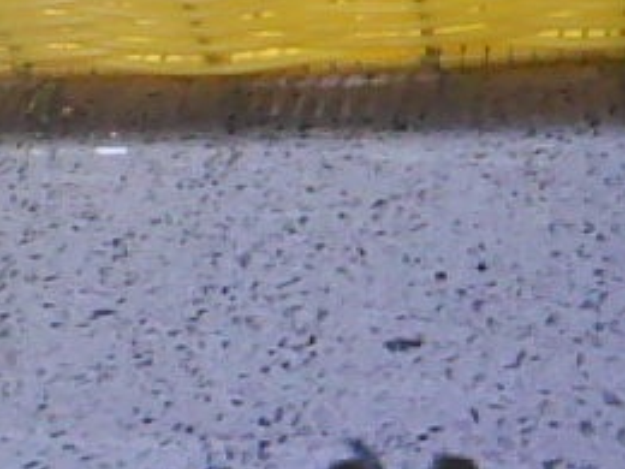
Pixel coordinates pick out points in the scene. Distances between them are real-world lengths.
(1) Give an estimate of the distance between the spot at pixel (x=97, y=292) and the spot at pixel (x=429, y=205). Roughly is fine. Say it as you would aloud.
Solution: Sixty-four millimetres
(2) Give an estimate of the distance between the spot at pixel (x=34, y=44) and the spot at pixel (x=39, y=366). Roughly is fine. Say it as you would aloud.
Solution: Eighty-four millimetres
(3) Give an estimate of the distance between the spot at pixel (x=167, y=32) and the spot at pixel (x=78, y=32). Roughly is fine. Say it as you would aloud.
Solution: Twenty millimetres
(4) Estimate depth: the spot at pixel (x=429, y=205). Roughly is fine. Say it as you would aloud.
Solution: Two hundred twenty-four millimetres
(5) Depth to the spot at pixel (x=78, y=32), please. Roughly is fine. Say it as you would aloud.
Solution: Two hundred fifty-two millimetres
(6) Is the spot at pixel (x=39, y=366) less than 310 millimetres away from where the picture was taken?
Solution: Yes
(7) Please identify which of the spot at pixel (x=34, y=44) and the spot at pixel (x=97, y=292) is nearest the camera.
Solution: The spot at pixel (x=97, y=292)
